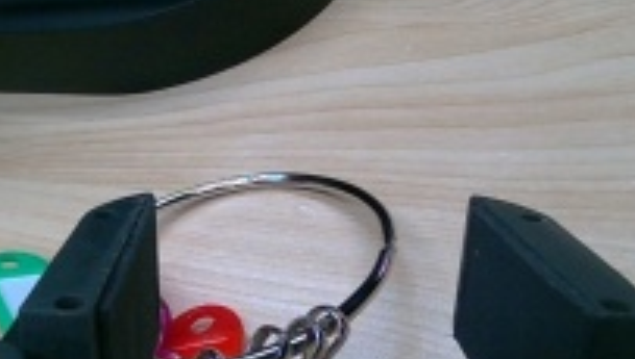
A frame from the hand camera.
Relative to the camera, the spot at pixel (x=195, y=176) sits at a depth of 0.213 metres.
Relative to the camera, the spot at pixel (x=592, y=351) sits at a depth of 0.072 metres.
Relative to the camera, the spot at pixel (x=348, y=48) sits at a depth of 0.245 metres.
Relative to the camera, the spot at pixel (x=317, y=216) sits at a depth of 0.188 metres.
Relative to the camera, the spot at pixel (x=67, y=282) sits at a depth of 0.077 metres.
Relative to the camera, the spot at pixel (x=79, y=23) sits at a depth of 0.314 metres.
